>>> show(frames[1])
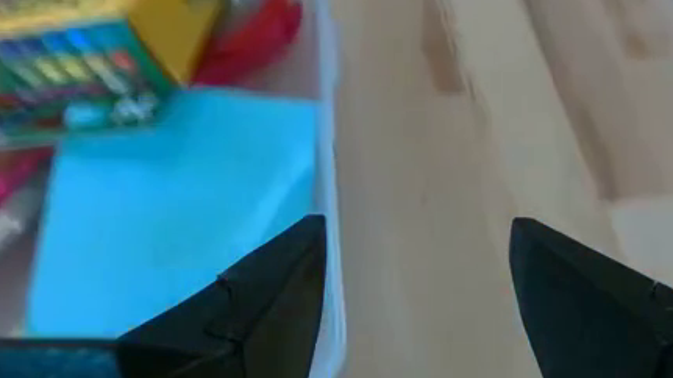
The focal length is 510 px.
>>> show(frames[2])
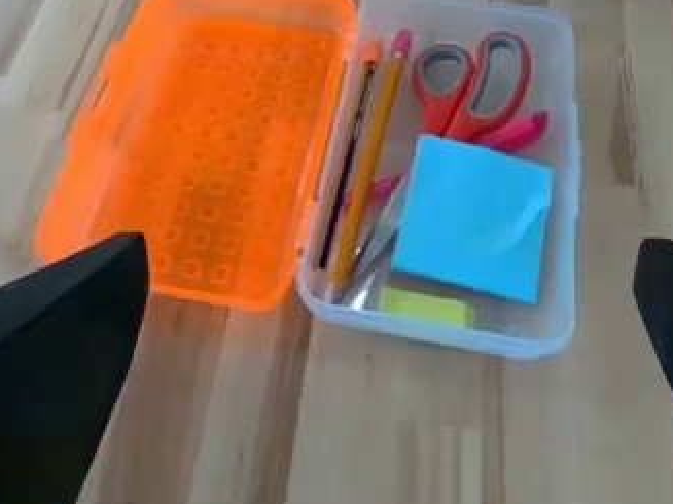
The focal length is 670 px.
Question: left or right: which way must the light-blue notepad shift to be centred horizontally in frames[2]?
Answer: left

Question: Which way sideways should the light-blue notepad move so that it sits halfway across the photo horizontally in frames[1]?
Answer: right

